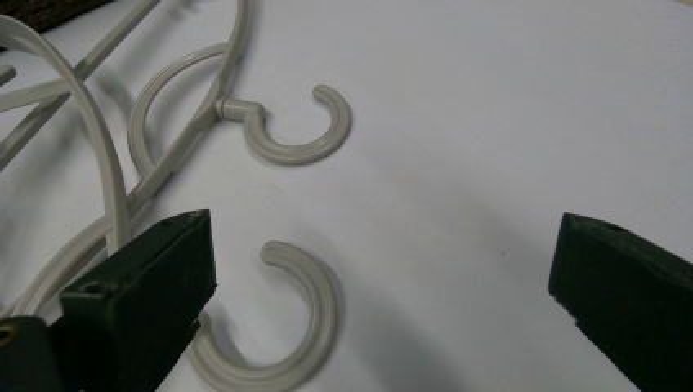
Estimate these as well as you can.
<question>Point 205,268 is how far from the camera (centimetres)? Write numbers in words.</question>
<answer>eight centimetres</answer>
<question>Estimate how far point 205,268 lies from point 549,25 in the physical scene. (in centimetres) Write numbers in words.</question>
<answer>twenty-eight centimetres</answer>
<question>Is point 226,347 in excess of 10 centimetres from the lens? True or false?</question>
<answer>true</answer>
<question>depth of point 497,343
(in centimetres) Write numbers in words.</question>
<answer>fourteen centimetres</answer>
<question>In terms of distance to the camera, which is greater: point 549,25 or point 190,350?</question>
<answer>point 549,25</answer>
